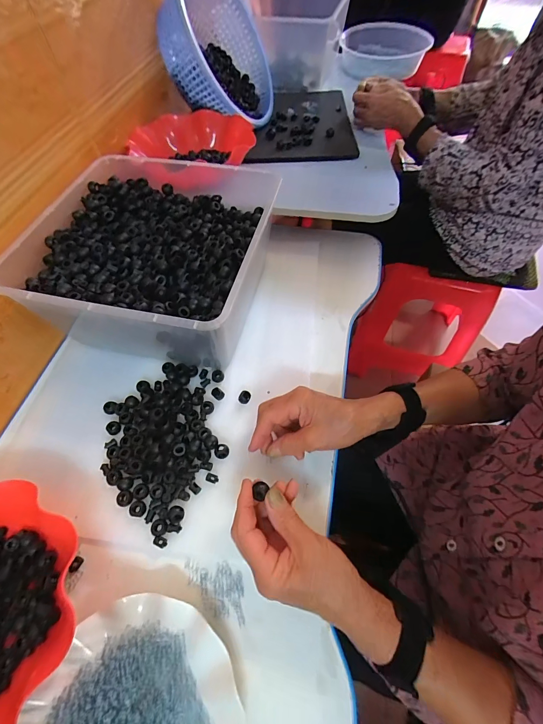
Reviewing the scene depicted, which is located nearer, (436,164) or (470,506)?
(470,506)

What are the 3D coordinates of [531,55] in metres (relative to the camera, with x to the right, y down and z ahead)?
(0.421, -0.497, 0.508)

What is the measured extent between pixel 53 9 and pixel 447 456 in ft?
2.592

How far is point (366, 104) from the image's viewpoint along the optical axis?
65.2 cm

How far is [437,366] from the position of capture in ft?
2.847

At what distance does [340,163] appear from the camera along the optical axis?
0.632 metres

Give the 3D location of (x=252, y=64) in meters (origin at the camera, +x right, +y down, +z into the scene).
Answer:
(-0.046, -0.713, 0.753)

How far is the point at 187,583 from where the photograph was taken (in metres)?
0.331

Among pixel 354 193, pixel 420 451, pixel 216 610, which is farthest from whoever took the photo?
pixel 354 193

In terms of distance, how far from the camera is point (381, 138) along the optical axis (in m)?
0.685

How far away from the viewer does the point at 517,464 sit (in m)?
0.296

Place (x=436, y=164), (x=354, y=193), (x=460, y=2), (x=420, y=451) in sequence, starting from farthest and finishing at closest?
(x=460, y=2) > (x=436, y=164) > (x=354, y=193) > (x=420, y=451)

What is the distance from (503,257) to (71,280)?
0.807 metres

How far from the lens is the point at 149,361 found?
45.7cm

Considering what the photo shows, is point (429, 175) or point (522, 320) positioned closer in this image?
point (429, 175)

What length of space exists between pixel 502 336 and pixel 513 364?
1314mm

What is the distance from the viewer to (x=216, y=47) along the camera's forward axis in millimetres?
743

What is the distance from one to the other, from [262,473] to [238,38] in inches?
38.26

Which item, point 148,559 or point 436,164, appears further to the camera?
point 436,164

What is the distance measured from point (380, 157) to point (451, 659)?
76.9 cm

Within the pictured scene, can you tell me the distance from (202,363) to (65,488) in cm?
21.8

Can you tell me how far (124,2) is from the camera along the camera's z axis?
64.5 cm

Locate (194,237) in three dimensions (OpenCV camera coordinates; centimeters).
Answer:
(-11.3, -18.2, 45.8)
